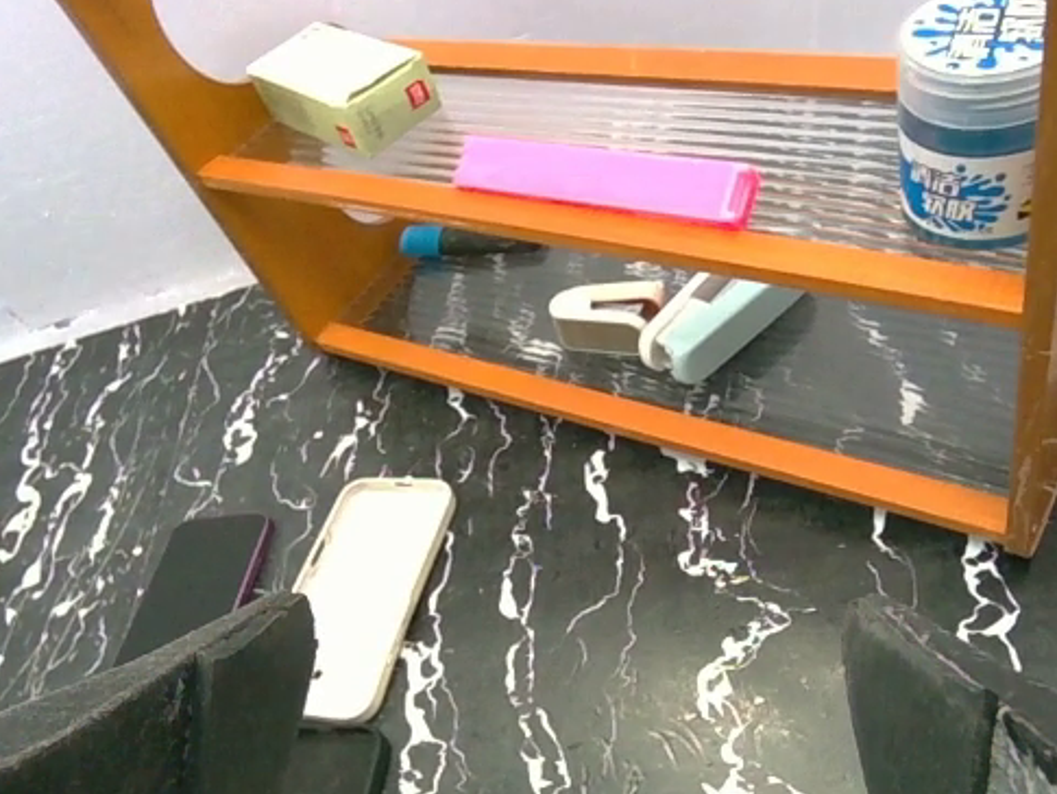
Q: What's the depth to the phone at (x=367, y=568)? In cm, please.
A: 54.0
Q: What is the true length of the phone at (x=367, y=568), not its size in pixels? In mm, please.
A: 154
